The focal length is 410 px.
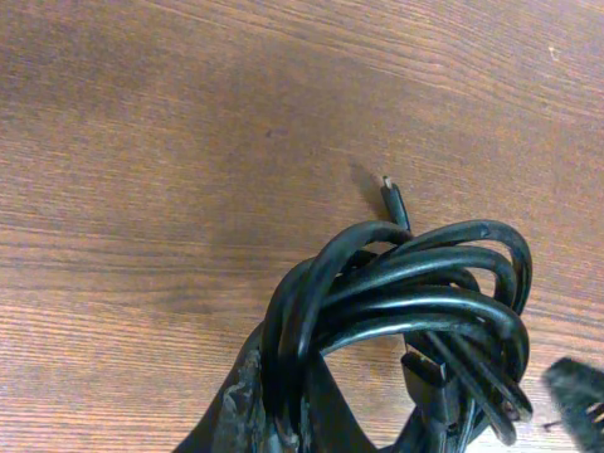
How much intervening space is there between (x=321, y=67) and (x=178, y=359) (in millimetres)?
196

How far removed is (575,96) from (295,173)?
245 mm

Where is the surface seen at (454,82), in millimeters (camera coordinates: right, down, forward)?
(108, -102, 293)

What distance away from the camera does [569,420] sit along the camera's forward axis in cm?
18.0

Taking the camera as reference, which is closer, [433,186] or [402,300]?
[402,300]

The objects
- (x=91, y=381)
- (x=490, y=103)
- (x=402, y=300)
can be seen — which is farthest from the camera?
(x=490, y=103)

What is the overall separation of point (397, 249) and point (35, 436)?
0.654 feet

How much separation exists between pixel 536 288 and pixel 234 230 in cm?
21.8

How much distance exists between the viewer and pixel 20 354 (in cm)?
19.5

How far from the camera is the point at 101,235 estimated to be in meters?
0.212

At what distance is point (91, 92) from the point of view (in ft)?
0.716

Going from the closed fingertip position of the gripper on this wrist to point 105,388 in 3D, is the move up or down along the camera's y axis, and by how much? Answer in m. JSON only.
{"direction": "down", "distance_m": 0.049}

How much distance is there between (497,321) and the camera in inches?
4.73

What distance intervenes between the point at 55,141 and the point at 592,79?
0.392 m

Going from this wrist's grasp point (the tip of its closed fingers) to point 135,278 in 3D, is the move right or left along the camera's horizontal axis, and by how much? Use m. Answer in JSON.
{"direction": "left", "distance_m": 0.085}

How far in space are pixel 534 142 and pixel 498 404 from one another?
242 mm

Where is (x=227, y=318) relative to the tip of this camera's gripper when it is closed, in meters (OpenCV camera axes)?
(-0.038, 0.018, 0.131)

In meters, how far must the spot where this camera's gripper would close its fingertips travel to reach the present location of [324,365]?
0.015

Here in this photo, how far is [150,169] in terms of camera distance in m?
0.223

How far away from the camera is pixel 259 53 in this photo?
251 millimetres

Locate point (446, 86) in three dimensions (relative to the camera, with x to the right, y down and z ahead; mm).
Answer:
(101, -99, 290)

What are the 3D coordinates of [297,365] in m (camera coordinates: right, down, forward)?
(-0.001, 0.030, 0.087)

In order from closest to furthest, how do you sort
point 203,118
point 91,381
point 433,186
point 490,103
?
point 91,381, point 203,118, point 433,186, point 490,103

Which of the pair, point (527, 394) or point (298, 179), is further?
point (527, 394)

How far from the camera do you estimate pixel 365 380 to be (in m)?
0.247

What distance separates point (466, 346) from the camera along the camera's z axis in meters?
0.126

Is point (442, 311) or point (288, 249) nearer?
point (442, 311)
